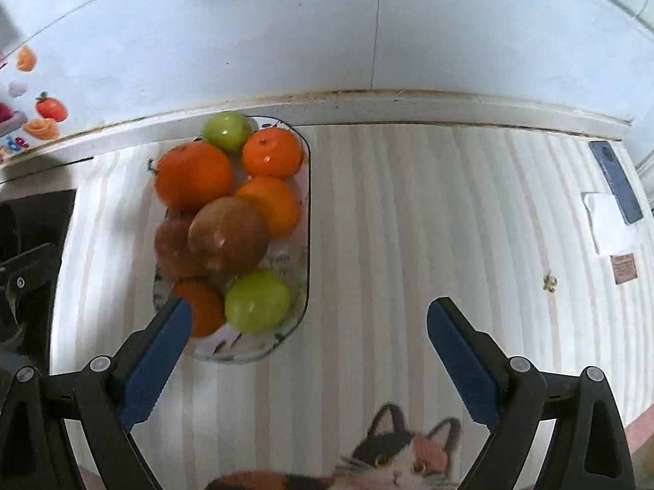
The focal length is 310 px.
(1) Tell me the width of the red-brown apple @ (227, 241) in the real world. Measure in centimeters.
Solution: 6.4
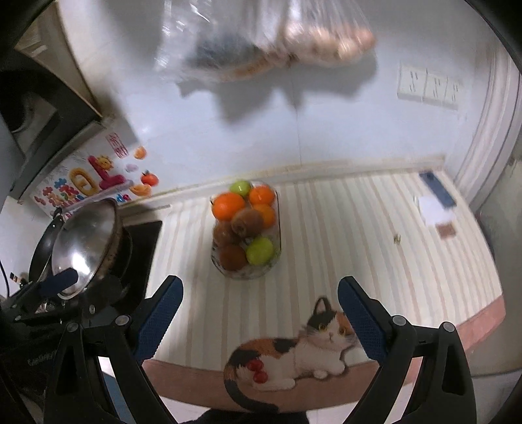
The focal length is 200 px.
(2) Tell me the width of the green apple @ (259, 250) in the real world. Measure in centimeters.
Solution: 6.2
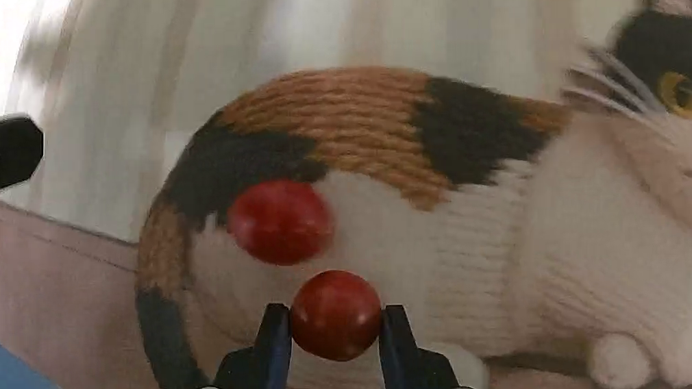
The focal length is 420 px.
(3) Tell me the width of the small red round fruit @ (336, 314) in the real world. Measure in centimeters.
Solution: 2.4
